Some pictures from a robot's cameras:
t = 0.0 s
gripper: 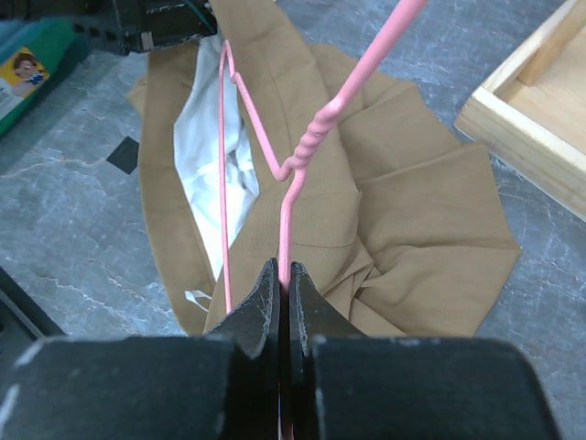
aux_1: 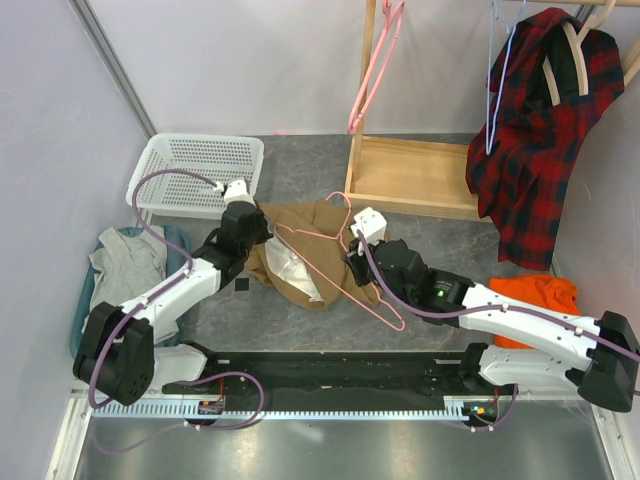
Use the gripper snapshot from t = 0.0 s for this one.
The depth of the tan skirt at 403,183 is 0.352 meters.
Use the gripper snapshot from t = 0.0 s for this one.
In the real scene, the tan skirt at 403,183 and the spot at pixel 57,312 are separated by 0.363 meters, point to point.
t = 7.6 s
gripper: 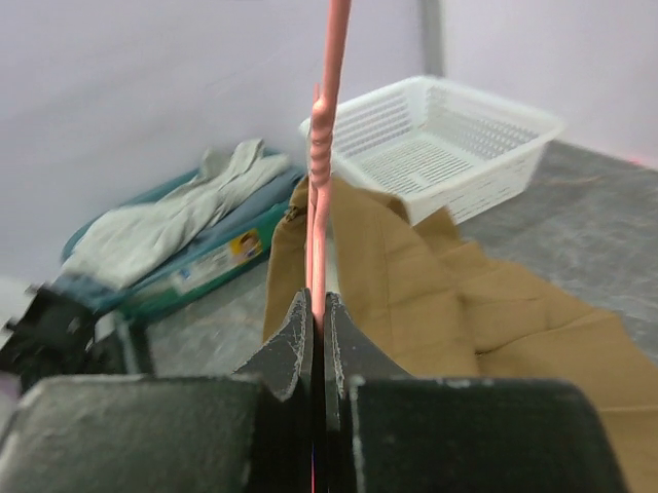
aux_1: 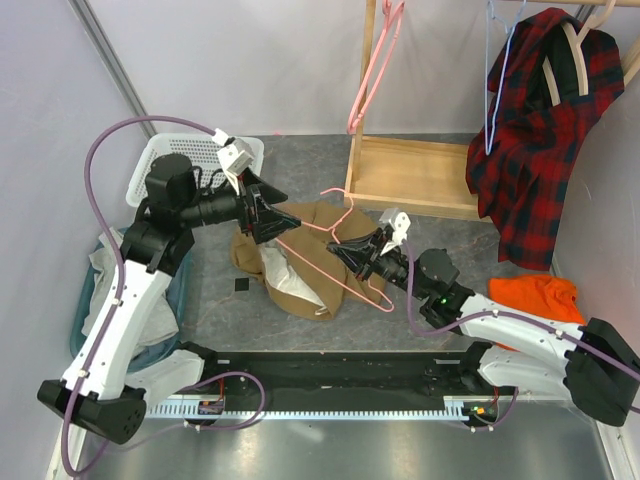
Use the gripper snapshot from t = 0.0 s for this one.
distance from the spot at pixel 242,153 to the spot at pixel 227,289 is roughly 0.124 meters
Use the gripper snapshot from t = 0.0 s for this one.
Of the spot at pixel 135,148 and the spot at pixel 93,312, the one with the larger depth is the spot at pixel 135,148.
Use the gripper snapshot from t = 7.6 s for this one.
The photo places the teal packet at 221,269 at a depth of 0.555 meters.
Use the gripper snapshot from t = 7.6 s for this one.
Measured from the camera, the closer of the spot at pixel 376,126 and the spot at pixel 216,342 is the spot at pixel 216,342.
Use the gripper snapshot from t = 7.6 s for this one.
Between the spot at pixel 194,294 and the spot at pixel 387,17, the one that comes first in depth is the spot at pixel 194,294.
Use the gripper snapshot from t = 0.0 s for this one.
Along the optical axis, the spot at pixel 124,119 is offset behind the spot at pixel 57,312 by 0.071 meters.
